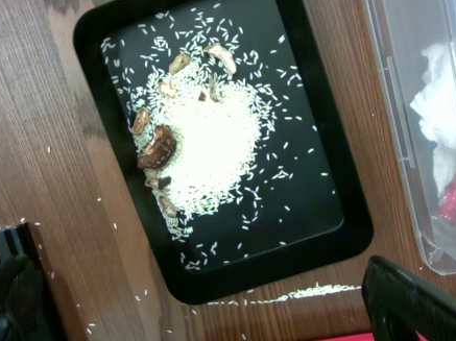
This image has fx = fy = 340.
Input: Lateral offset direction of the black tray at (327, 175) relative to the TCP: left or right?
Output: In the photo, the black tray at (327, 175) is found to the right of the gripper.
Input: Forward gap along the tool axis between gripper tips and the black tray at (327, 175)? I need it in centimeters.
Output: Ignoring sideways offset, the black tray at (327, 175) is ahead of the fingertips along the gripper's pointing direction by 20.7 centimeters.
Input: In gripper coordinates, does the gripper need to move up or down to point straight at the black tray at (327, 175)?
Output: For pointing at the black tray at (327, 175), the required vertical shift in the gripper's frame is down.
